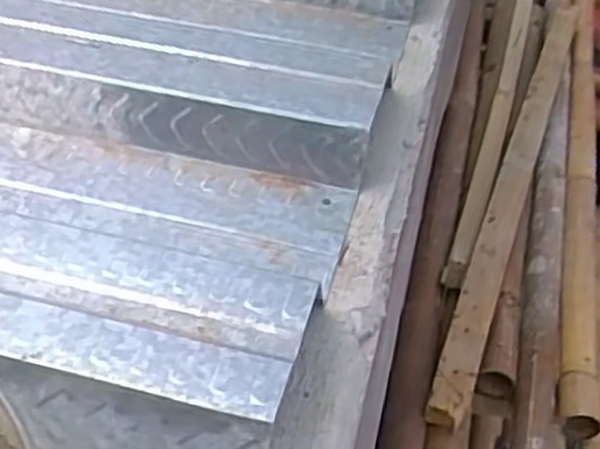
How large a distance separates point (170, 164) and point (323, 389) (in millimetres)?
273

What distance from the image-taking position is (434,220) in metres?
1.440

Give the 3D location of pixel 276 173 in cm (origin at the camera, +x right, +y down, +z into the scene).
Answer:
(-2.1, -4.5, 73.6)

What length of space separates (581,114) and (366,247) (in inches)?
45.43

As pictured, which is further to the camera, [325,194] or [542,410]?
[542,410]

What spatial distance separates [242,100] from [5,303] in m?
0.295

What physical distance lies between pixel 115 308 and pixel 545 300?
0.912m

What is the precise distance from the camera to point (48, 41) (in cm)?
80.9

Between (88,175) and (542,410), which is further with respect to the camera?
(542,410)

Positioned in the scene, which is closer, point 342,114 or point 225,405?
point 225,405

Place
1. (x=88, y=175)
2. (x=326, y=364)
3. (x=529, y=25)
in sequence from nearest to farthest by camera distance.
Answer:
(x=326, y=364), (x=88, y=175), (x=529, y=25)

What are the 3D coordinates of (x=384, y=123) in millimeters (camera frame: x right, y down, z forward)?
(84, -100, 819)

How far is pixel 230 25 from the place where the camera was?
3.051 feet

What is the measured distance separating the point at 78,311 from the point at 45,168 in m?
0.229

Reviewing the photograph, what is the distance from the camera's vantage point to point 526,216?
55.94 inches

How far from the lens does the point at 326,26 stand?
951 millimetres

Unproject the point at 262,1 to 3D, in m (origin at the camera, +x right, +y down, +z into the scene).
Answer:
(-0.045, -0.266, 0.978)

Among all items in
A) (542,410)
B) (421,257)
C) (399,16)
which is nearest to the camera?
(399,16)

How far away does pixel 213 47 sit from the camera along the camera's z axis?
825 millimetres

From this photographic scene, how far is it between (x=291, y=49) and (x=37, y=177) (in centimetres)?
28.3

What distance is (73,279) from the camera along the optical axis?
0.568 meters

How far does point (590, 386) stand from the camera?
1.195 metres

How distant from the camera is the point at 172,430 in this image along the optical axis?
0.503 metres
